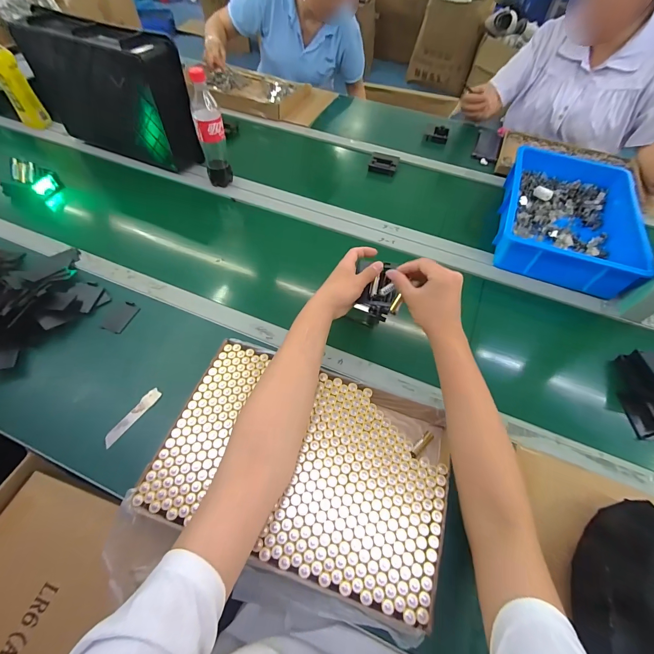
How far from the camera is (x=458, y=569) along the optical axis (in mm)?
393

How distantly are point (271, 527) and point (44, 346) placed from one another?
19.92 inches

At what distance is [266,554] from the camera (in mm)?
371

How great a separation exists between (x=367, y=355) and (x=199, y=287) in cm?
73.2

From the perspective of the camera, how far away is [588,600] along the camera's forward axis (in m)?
0.376

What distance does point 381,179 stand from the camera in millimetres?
978

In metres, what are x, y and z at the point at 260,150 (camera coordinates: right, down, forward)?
(-0.258, -0.679, 1.225)

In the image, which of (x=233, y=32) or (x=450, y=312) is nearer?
(x=450, y=312)

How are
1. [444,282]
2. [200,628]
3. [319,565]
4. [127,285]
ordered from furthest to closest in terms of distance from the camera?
1. [127,285]
2. [444,282]
3. [319,565]
4. [200,628]

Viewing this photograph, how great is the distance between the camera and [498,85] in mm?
1125

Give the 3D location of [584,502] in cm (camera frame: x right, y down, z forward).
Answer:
(36.7, 25.1, 45.4)

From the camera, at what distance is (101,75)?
0.744 m

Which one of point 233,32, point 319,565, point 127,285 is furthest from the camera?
point 233,32

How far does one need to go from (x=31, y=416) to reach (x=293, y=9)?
1.484m

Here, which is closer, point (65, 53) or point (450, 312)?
point (450, 312)

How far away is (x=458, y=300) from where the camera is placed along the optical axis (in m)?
0.454

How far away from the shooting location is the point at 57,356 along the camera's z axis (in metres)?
0.559

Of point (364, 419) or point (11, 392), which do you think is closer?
point (364, 419)

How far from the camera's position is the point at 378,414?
468mm

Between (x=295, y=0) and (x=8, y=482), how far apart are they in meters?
1.591

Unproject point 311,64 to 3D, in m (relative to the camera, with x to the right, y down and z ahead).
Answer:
(-0.062, -1.049, 1.273)

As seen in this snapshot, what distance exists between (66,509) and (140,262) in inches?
29.98

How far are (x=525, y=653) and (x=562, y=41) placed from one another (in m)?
1.512
